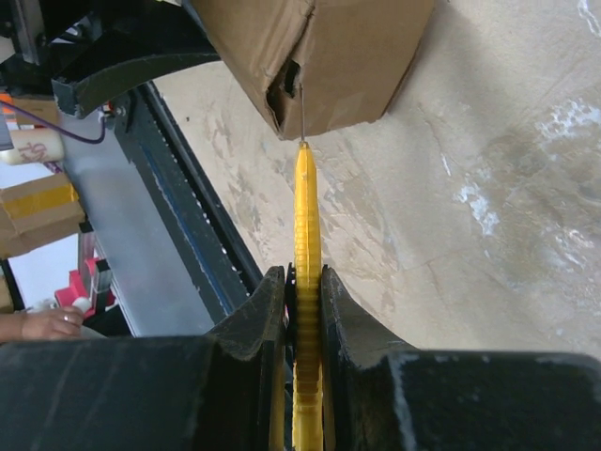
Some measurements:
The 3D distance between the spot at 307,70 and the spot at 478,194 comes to 11.2 centimetres.
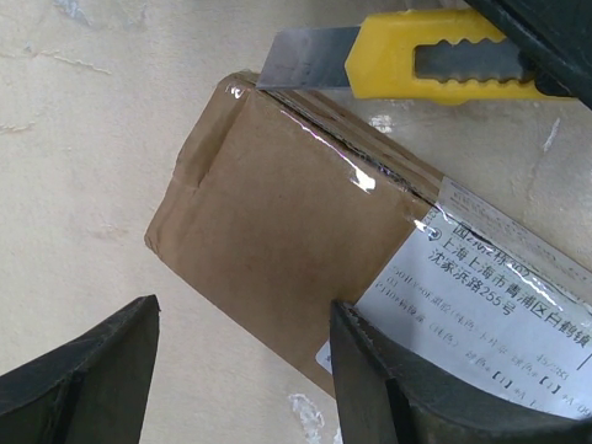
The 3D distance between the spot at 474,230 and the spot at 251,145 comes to 7.0 centimetres.
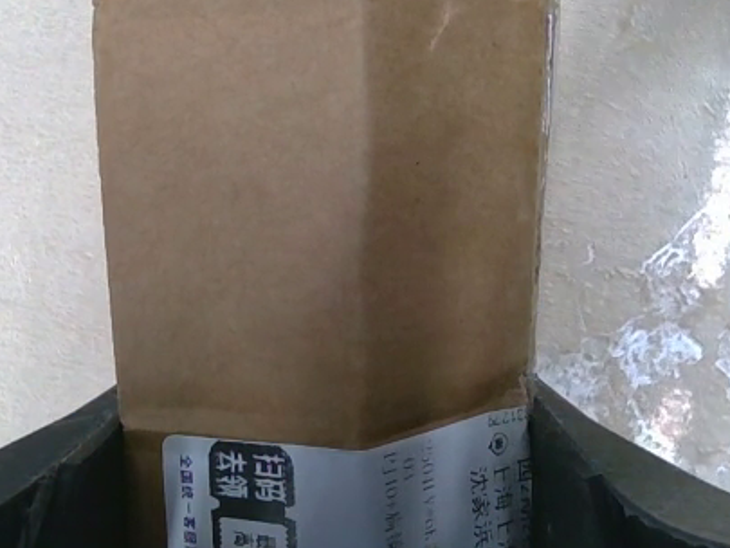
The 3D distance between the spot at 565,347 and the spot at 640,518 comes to 11.3 centimetres.
